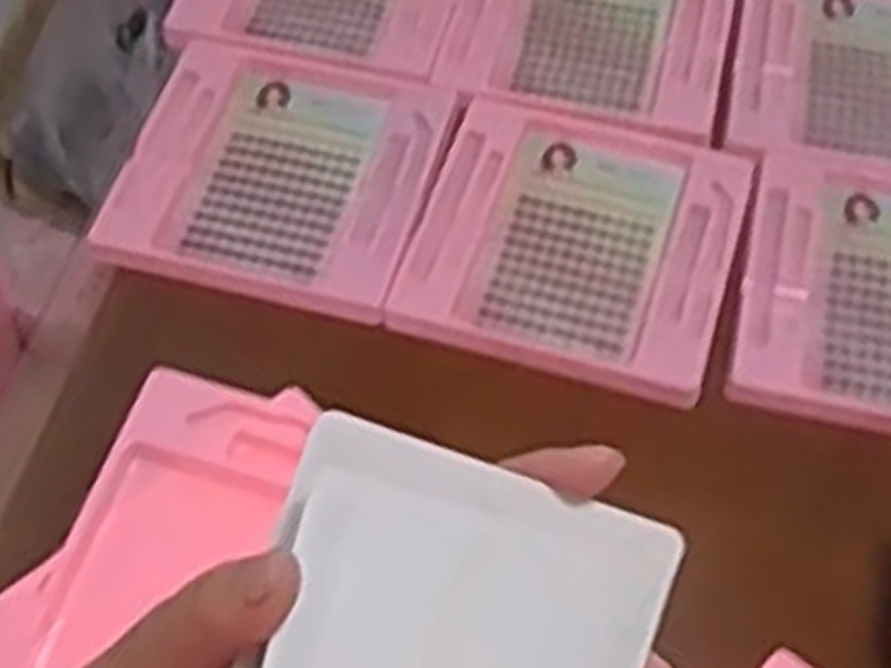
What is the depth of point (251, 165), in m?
0.938
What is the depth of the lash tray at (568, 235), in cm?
92.0
